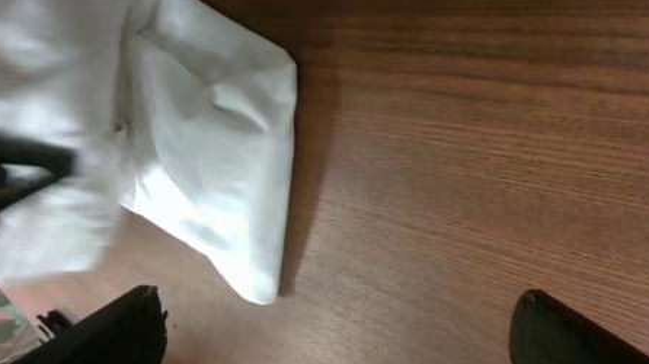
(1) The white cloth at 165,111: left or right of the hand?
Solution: Left.
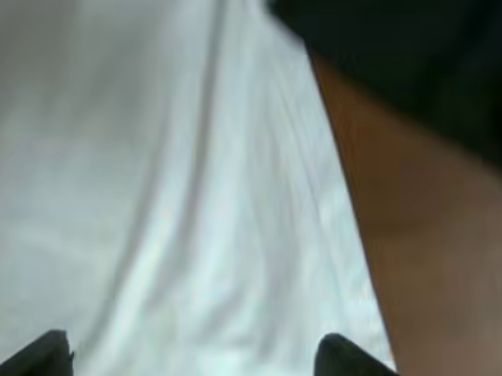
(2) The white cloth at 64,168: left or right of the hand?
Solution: Left.
